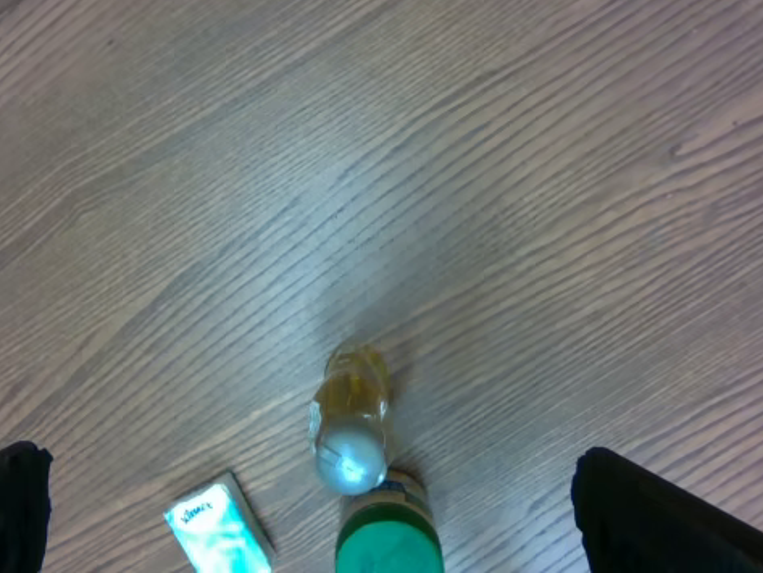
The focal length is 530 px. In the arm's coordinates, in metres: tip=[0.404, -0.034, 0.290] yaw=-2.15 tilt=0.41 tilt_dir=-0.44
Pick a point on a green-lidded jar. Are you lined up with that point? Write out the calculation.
Green-lidded jar: at (387, 541)
Going straight down, the gripper lands at: (349, 319)
Offset right in the image ≈ 0.026 m
Offset up in the image ≈ -0.123 m
Image right, in the arm's axes = (cos(yaw), sin(yaw)) = (cos(-2.15), sin(-2.15)) = (-0.547, -0.837)
Image up, in the arm's axes = (-sin(yaw), cos(yaw)) = (0.837, -0.547)
Move = offset right × image right + offset up × image up = 0.026 × (-0.547, -0.837) + (-0.123) × (0.837, -0.547) = (-0.117, 0.046) m
Target = tip + move = (0.404, -0.034) + (-0.117, 0.046) = (0.287, 0.012) m
Length of the move = √((-0.117)² + 0.046²) = 0.126 m
Lined up (within 0.02 m)? 0.126 ≥ 0.02, so no
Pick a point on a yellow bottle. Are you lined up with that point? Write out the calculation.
Yellow bottle: at (352, 397)
Going straight down, the gripper lands at: (349, 319)
Offset right in the image ≈ 0.003 m
Offset up in the image ≈ -0.029 m
Image right, in the arm's axes = (cos(yaw), sin(yaw)) = (cos(-2.15), sin(-2.15)) = (-0.547, -0.837)
Image up, in the arm's axes = (-sin(yaw), cos(yaw)) = (0.837, -0.547)
Move = offset right × image right + offset up × image up = 0.003 × (-0.547, -0.837) + (-0.029) × (0.837, -0.547) = (-0.026, 0.013) m
Target = tip + move = (0.404, -0.034) + (-0.026, 0.013) = (0.378, -0.021) m
Length of the move = √((-0.026)² + 0.013²) = 0.029 m
Lined up (within 0.02 m)? 0.029 ≥ 0.02, so no
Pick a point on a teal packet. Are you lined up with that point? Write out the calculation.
Teal packet: at (212, 522)
Going straight down, the gripper lands at: (349, 319)
Offset right in the image ≈ -0.097 m
Offset up in the image ≈ -0.146 m
Image right, in the arm's axes = (cos(yaw), sin(yaw)) = (cos(-2.15), sin(-2.15)) = (-0.547, -0.837)
Image up, in the arm's axes = (-sin(yaw), cos(yaw)) = (0.837, -0.547)
Move = offset right × image right + offset up × image up = -0.097 × (-0.547, -0.837) + (-0.146) × (0.837, -0.547) = (-0.069, 0.161) m
Target = tip + move = (0.404, -0.034) + (-0.069, 0.161) = (0.335, 0.127) m
Length of the move = √((-0.069)² + 0.161²) = 0.175 m
Lined up (within 0.02 m)? 0.175 ≥ 0.02, so no
